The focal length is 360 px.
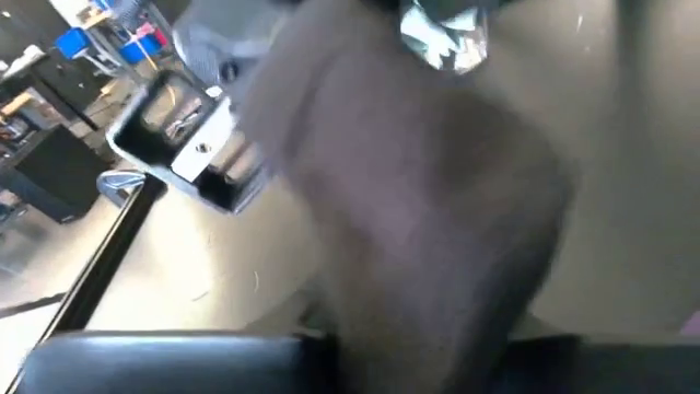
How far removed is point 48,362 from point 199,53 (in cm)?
9.9

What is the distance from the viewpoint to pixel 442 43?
392mm

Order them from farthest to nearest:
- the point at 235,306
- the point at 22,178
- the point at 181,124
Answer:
the point at 22,178 → the point at 235,306 → the point at 181,124

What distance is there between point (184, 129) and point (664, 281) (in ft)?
0.819

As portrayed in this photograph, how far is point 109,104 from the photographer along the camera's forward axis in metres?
4.117

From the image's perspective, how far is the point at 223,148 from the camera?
0.150m

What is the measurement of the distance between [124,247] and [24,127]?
381.4 centimetres

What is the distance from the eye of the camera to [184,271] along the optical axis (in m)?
0.366

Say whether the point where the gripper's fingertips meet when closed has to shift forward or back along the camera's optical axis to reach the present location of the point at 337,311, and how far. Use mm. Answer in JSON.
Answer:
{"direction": "back", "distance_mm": 45}

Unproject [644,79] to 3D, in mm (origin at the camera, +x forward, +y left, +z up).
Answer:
(290, -242, 100)

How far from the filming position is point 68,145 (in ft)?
9.975

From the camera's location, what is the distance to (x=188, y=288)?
1.131 feet

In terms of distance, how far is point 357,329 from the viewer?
0.202 ft

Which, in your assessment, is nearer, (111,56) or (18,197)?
(18,197)

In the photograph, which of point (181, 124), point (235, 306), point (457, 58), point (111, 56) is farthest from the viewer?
point (111, 56)

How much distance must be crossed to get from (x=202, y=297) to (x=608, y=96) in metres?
0.396

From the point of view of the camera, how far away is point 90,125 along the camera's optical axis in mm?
3846

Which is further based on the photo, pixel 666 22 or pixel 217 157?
pixel 666 22

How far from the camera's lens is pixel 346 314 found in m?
0.064

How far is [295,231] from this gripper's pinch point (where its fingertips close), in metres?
0.237

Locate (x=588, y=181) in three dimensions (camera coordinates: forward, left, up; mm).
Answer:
(247, -166, 14)

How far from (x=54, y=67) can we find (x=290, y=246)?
4622 mm

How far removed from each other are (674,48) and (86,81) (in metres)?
4.909

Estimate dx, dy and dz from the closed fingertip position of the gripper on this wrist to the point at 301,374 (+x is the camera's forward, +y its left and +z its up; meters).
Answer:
(-0.075, 0.015, 0.002)

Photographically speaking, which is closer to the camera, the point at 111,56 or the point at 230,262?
the point at 230,262

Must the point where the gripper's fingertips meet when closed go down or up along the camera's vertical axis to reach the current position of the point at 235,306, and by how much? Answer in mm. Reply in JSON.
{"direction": "down", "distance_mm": 72}

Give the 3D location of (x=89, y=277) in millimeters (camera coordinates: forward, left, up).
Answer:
(416, 313, -92)
